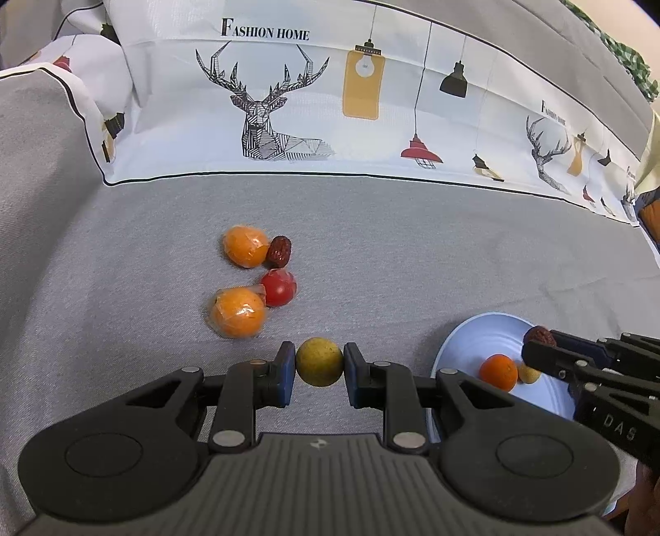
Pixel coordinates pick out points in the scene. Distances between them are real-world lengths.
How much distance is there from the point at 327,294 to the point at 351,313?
0.027m

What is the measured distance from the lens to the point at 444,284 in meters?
0.305

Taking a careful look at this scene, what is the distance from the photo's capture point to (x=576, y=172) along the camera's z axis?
22.37 inches

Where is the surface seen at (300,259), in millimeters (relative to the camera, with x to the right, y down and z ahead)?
(-20, -15, 288)

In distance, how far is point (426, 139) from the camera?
1.504 ft

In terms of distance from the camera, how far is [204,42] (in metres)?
0.301

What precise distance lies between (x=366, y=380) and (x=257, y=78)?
423 millimetres

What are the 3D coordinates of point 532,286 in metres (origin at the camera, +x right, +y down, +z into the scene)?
(0.275, 0.015, 0.333)

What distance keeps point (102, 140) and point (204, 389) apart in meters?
0.332

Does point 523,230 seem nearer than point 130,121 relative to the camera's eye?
No

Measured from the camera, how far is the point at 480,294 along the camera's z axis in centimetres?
30.7

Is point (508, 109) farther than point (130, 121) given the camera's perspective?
Yes

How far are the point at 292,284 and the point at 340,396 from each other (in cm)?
9.6

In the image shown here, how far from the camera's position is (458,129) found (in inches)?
18.50

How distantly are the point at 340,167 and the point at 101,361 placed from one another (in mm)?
350

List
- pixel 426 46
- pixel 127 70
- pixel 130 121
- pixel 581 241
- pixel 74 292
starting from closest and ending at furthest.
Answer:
pixel 74 292, pixel 127 70, pixel 130 121, pixel 426 46, pixel 581 241

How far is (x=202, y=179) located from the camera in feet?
1.064

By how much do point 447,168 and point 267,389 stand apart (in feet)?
1.536

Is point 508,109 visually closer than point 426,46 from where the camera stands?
No

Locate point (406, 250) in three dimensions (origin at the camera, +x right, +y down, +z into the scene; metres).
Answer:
(0.091, -0.027, 0.322)

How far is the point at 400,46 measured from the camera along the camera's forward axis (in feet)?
1.205

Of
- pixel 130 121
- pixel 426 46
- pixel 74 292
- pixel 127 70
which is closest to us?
pixel 74 292

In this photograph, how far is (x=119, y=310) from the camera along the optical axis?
218mm
